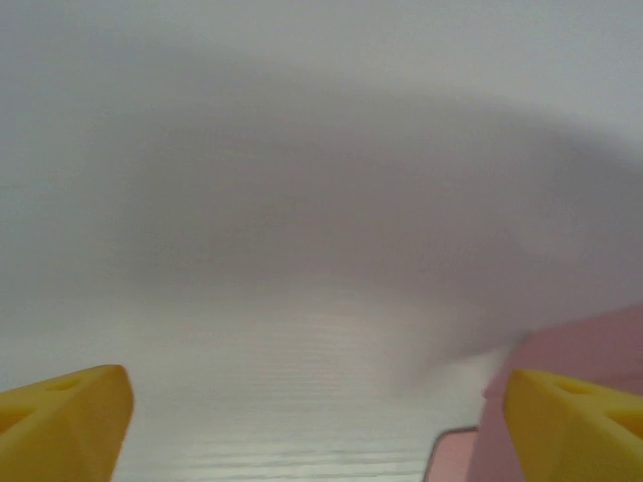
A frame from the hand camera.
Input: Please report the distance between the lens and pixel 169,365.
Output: Pixel 169,365 sits about 14.8cm away.
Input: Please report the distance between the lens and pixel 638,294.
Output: Pixel 638,294 sits about 20.3cm away.
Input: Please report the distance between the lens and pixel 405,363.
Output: Pixel 405,363 sits about 17.1cm away.
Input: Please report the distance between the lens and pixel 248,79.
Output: Pixel 248,79 sits about 16.0cm away.
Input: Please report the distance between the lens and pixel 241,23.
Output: Pixel 241,23 sits about 16.0cm away.
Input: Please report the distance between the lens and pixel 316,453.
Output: Pixel 316,453 sits about 16.0cm away.
